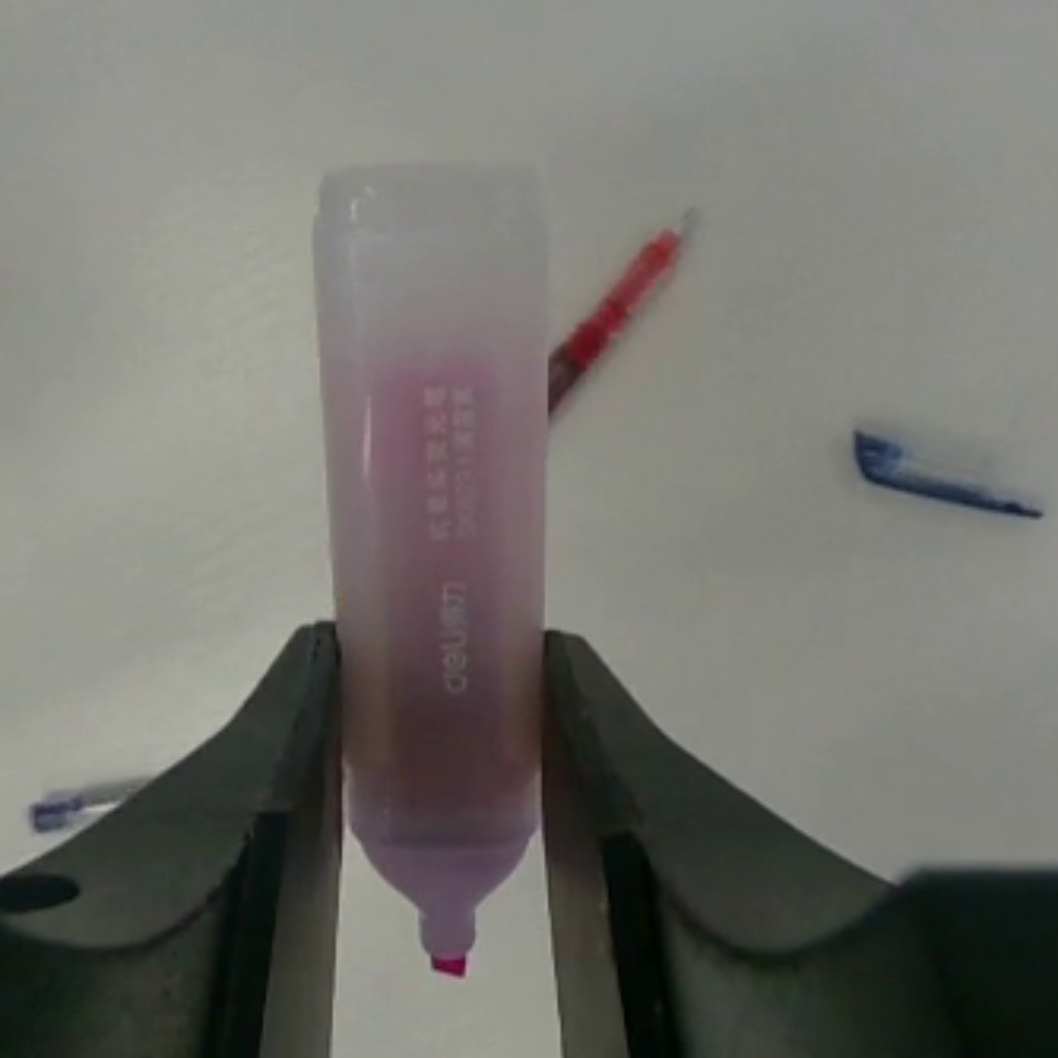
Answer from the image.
The gripper is over the red pen at (647, 277) and must go to the pink pen at (429, 254). Which way across the image should it move, left or right? left
If the red pen at (647, 277) is going to bump into the pink pen at (429, 254) by moving sideways, it has to move which way in the picture, left or right? left
